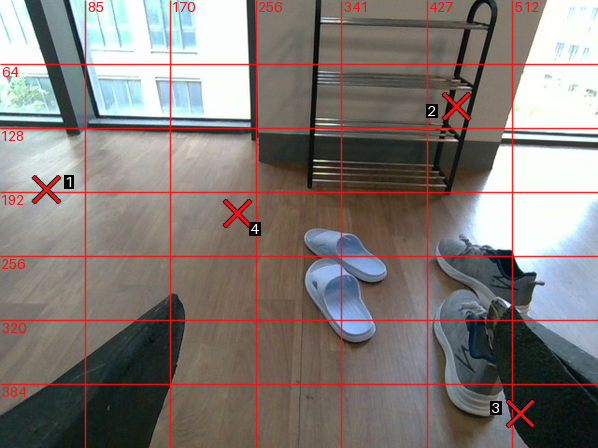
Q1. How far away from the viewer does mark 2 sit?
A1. 137.1cm

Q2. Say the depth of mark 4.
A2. 114.6cm

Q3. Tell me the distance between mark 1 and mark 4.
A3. 70.3cm

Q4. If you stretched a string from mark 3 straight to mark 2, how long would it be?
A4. 147.7cm

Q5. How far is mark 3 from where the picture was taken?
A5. 8.6cm

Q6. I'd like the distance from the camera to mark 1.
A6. 127.6cm

